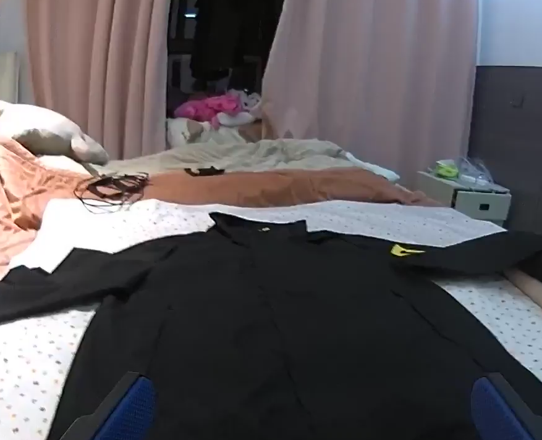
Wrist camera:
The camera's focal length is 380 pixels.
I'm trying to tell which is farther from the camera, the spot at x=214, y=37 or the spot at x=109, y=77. The spot at x=214, y=37, it's more distant.
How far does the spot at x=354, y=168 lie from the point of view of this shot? It's roughly 133 cm from the lens.
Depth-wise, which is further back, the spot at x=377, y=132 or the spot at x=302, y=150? The spot at x=377, y=132 is the more distant one.
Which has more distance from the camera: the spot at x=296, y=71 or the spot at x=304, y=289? The spot at x=296, y=71 is further.
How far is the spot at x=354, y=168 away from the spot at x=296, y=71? Approximately 74 cm.
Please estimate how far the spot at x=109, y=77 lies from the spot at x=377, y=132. About 140 cm, straight-line.
